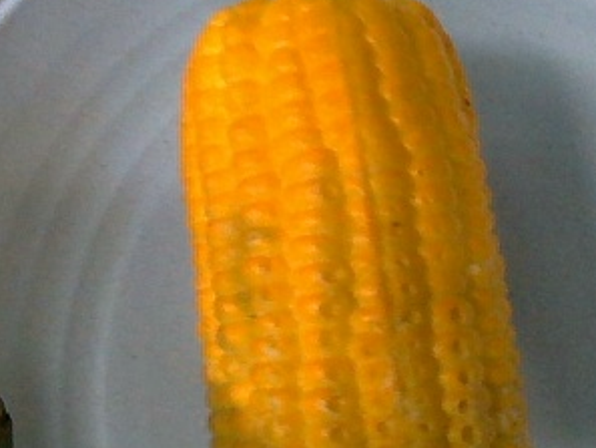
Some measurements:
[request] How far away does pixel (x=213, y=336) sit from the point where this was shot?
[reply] 120 mm
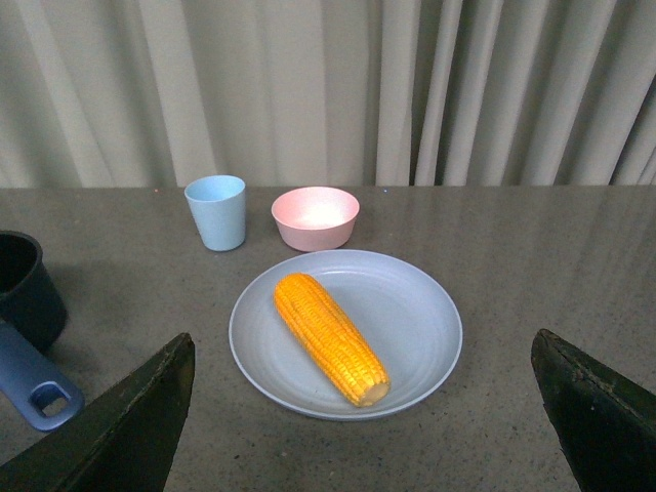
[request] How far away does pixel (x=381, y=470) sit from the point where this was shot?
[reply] 303 mm
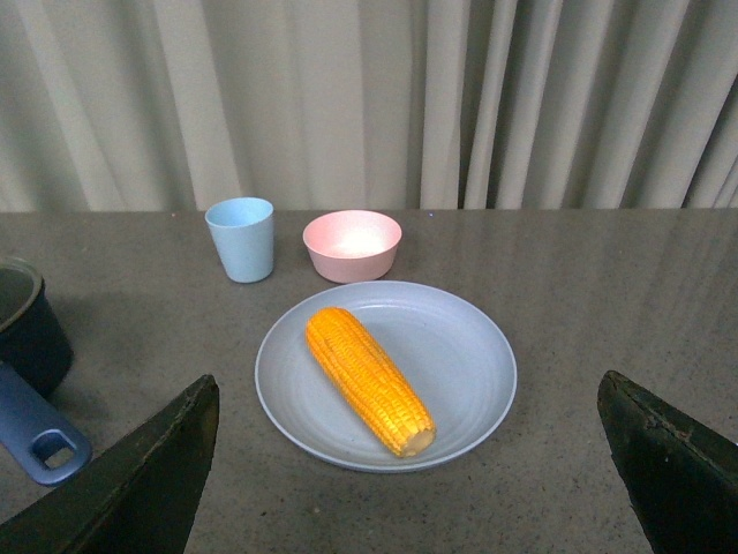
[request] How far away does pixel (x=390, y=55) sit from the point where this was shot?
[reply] 597 mm
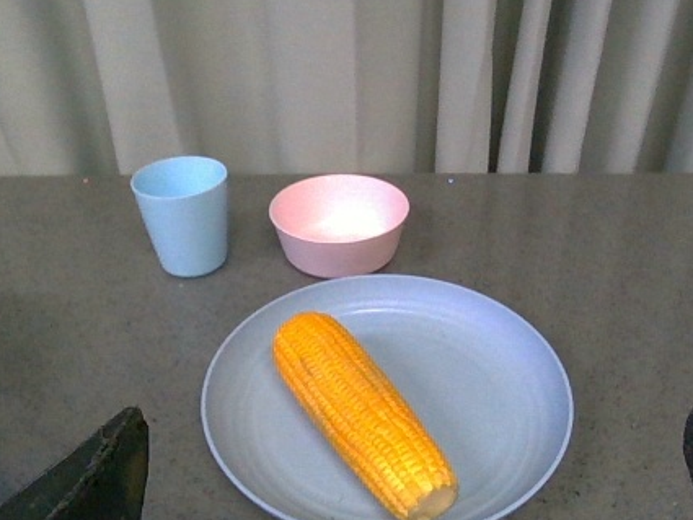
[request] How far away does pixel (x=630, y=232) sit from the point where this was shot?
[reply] 604 mm
